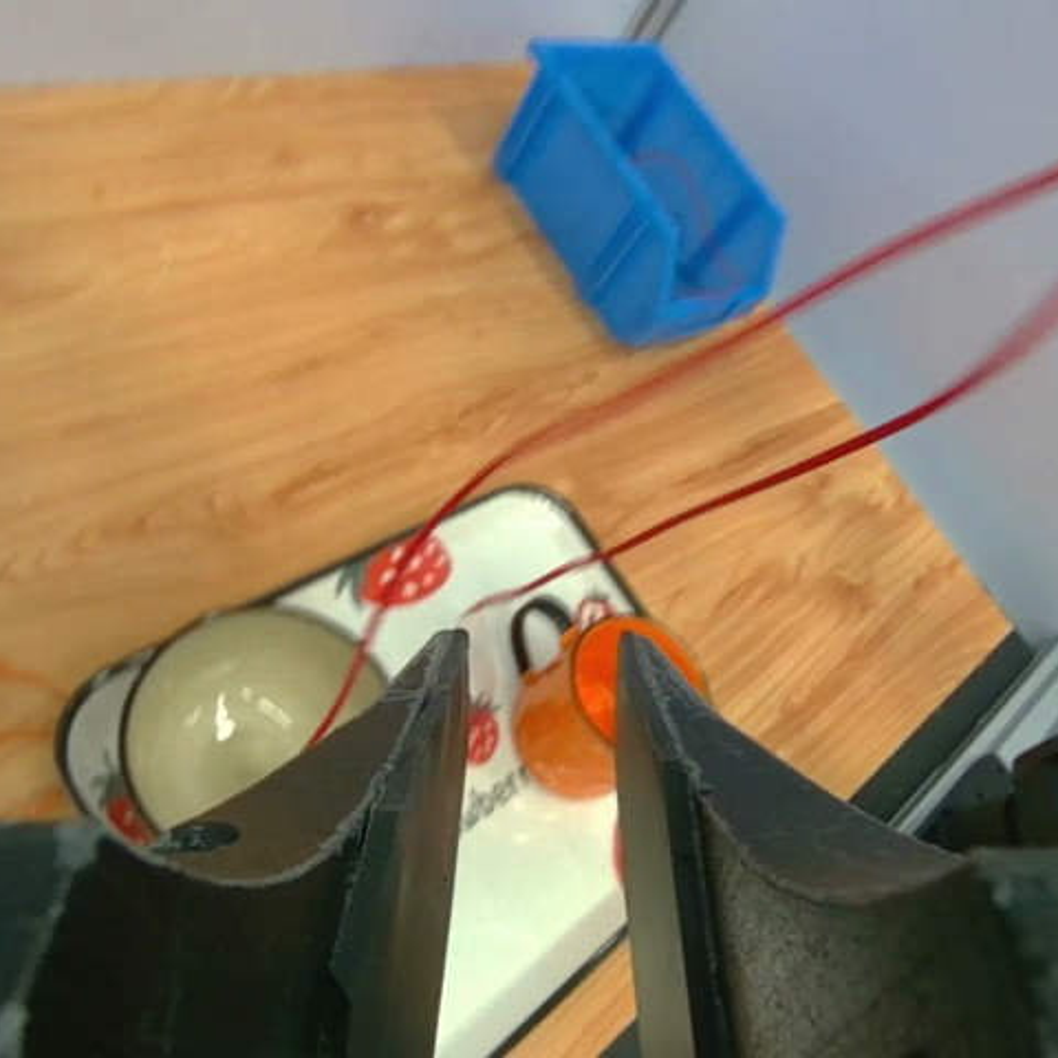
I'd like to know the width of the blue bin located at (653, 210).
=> Approx. 7.0 in.
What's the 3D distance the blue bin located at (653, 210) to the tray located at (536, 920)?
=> Approx. 19.5 in.
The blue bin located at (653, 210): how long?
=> Approx. 10.3 in.
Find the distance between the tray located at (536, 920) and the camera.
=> Approx. 20.6 in.
